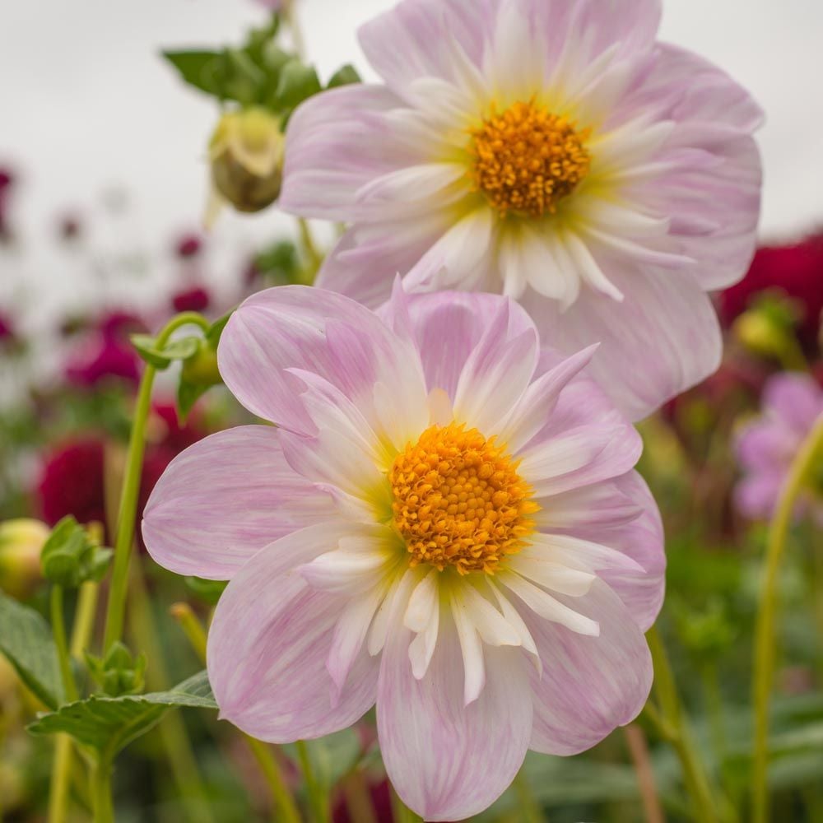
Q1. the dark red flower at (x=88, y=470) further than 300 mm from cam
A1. Yes

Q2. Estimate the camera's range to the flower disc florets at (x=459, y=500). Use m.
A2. 0.283 m, roughly.

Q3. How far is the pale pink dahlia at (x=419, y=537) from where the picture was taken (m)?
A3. Roughly 0.281 m.

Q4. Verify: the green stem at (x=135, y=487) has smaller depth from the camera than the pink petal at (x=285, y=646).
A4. No

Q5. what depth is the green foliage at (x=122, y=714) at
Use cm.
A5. I'd say 28.6 cm.

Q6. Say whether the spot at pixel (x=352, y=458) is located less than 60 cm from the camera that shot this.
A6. Yes

